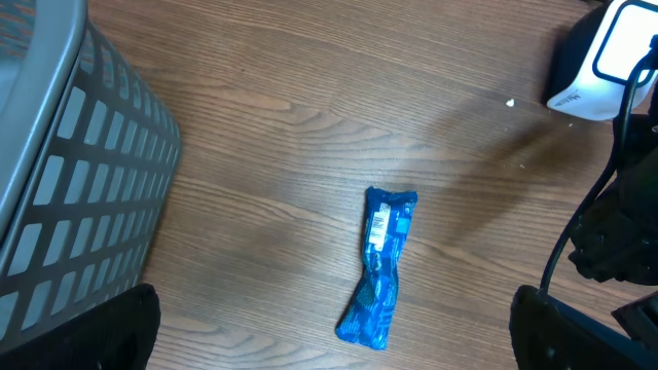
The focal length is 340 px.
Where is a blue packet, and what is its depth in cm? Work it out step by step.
Pixel: (364, 324)
Edge pixels: (359, 343), (392, 194)
Apparent size = sqrt((392 - 359)^2 + (343 - 194)^2) = 153 px
True size: about 18.0 cm
Depth = focal length * true size / apparent size = 340 * 18.0 / 153 = 40.0 cm
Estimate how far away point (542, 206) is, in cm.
43.6
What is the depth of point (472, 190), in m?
0.430
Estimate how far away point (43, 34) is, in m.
0.134
